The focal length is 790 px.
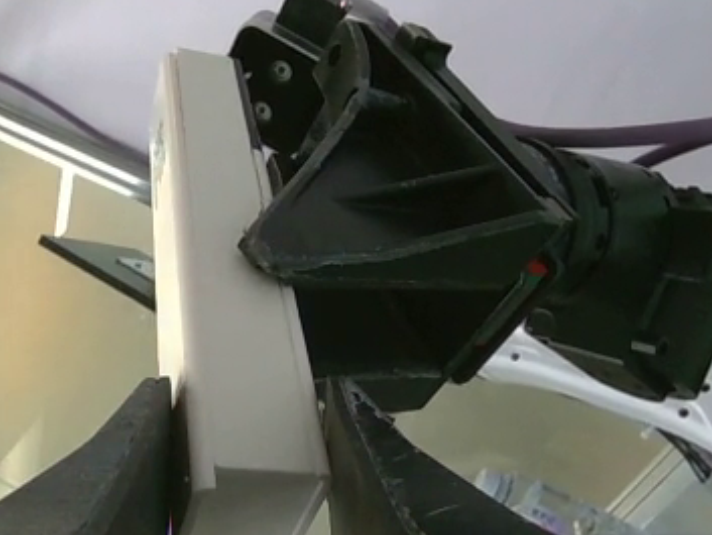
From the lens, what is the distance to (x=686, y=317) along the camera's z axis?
0.322m

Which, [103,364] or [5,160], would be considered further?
[103,364]

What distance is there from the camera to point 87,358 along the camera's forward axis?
1.444m

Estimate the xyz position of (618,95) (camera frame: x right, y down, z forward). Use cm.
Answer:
(22.0, -14.5, 70.7)

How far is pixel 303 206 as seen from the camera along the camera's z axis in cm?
17.8

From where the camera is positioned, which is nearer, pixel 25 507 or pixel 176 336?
pixel 25 507

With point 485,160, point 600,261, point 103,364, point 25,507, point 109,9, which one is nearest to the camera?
point 25,507

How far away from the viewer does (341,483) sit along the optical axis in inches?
3.81

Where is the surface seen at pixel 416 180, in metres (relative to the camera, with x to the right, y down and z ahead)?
(0.015, -0.022, 0.202)

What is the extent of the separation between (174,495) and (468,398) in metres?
1.046

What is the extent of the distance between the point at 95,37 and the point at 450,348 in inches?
26.93

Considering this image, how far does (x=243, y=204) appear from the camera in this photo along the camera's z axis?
0.177 m

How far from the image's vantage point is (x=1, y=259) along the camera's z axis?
4.489 feet

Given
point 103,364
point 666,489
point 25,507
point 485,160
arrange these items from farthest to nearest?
1. point 103,364
2. point 666,489
3. point 485,160
4. point 25,507

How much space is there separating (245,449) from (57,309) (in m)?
1.380

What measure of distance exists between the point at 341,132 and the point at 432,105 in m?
0.035

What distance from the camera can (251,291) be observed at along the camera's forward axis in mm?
156

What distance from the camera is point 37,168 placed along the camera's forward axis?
123.2 cm

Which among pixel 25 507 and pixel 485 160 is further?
pixel 485 160

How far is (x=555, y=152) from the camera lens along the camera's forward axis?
27.3 cm

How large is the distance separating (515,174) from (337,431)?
110mm

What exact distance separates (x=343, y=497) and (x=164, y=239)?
9.2 centimetres

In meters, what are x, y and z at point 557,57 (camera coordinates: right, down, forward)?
(0.168, -0.177, 0.701)
